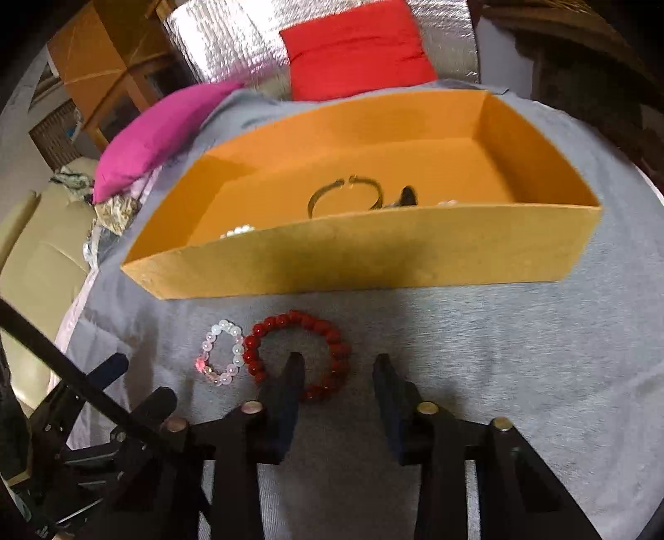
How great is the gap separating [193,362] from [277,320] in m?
0.084

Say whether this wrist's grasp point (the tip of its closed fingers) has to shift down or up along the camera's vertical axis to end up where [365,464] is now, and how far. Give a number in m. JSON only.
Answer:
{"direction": "down", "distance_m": 0.047}

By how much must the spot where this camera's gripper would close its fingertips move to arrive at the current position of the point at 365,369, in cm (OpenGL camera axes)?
(1.4, -0.4, -0.1)

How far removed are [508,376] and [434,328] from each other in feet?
0.163

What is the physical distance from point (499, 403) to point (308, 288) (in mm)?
131

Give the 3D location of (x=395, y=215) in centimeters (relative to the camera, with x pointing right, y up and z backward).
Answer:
(2.5, 3.2, -10.1)

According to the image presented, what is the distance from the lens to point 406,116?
217 millimetres

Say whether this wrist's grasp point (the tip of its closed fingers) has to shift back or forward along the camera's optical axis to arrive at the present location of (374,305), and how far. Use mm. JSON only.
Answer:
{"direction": "forward", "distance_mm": 19}

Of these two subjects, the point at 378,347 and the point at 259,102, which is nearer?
the point at 378,347

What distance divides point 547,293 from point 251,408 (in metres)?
0.170

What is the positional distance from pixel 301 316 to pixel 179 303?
0.148 meters

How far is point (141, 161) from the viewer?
12.54 inches

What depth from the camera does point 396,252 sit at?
0.122 meters

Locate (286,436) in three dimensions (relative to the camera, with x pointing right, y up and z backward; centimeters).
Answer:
(-1.6, -4.7, -7.3)

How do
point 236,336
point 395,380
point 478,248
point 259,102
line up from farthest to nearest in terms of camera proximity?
point 259,102, point 236,336, point 478,248, point 395,380

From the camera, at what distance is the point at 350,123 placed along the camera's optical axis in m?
0.234

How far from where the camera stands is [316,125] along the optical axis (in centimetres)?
24.1

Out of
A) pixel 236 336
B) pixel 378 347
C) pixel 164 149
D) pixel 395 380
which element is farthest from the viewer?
pixel 164 149

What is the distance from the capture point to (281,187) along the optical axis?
260mm

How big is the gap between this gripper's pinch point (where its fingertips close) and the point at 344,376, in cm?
0.9

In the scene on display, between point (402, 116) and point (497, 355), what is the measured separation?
244 mm

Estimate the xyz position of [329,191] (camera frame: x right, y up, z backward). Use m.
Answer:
(-0.006, 0.091, -0.216)

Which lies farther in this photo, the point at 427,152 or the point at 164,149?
the point at 164,149

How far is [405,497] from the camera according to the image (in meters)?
0.090

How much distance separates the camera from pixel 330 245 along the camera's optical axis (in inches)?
4.88

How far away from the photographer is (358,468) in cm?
10.4

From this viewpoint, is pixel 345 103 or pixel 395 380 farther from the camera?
pixel 345 103
